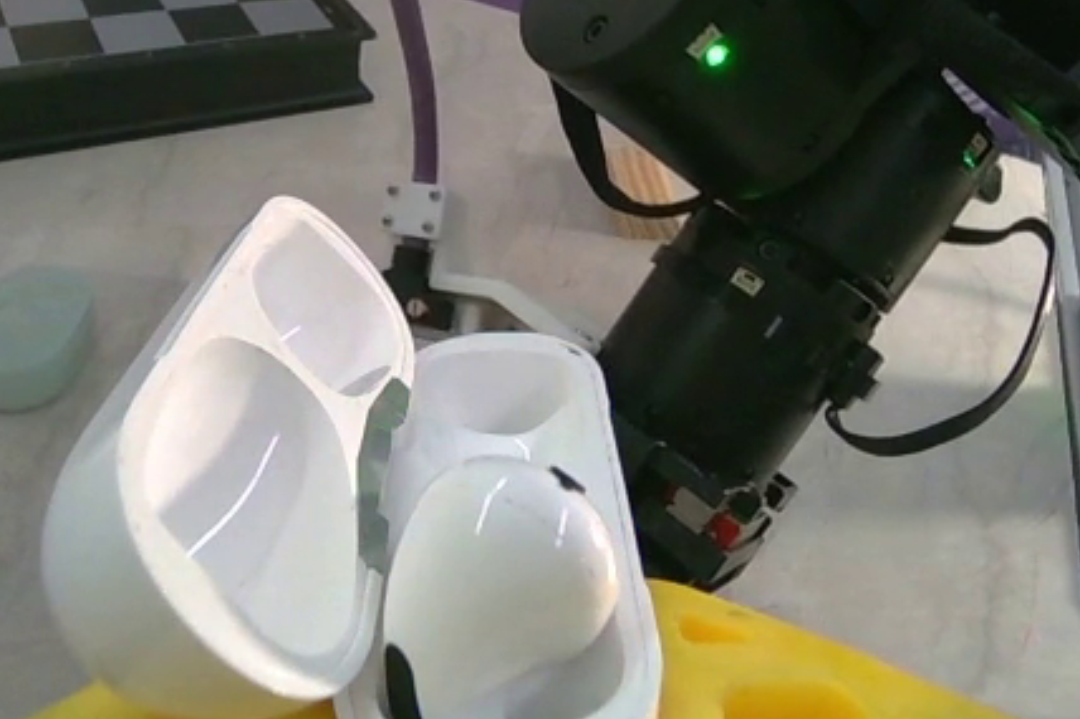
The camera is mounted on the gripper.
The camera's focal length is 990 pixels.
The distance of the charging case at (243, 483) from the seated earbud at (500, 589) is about 2 centimetres.
